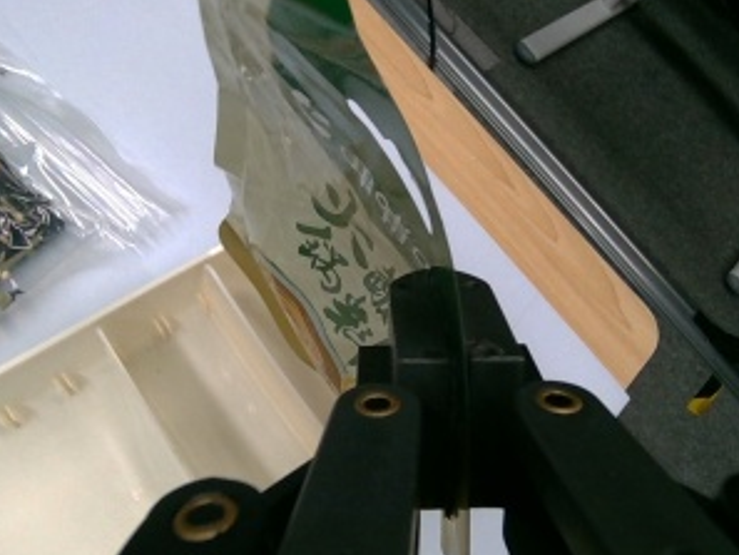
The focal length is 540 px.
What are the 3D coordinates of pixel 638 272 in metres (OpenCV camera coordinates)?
(0.621, -0.011, 1.221)

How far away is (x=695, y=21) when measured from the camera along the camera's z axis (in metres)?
1.574

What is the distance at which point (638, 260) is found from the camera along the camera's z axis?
1.230 m

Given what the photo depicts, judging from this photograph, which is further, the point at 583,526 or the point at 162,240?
the point at 162,240

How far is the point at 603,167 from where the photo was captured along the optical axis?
1297 millimetres

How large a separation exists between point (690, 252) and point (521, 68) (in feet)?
2.014

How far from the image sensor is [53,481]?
253 millimetres

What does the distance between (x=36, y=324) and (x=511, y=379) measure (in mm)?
267

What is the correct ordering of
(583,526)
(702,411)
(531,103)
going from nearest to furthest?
(583,526) < (702,411) < (531,103)

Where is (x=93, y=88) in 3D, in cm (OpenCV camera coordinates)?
(-16.3, -11.2, 32.3)

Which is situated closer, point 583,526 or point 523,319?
point 583,526

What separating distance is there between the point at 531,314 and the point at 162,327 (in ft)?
0.730

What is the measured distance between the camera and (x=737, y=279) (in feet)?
4.101

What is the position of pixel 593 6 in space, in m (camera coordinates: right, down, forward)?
(0.608, -0.735, 1.434)

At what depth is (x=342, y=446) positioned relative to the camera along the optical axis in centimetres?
6.3

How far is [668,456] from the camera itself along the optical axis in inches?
42.33

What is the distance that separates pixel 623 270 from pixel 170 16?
1132 mm

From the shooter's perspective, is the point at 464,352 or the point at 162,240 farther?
the point at 162,240

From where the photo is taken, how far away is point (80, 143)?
11.89 inches

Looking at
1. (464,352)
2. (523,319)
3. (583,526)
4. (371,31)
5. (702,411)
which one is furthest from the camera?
(702,411)

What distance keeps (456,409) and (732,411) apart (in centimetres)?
135.4

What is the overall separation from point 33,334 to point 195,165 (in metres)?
0.125

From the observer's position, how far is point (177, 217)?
30.9cm
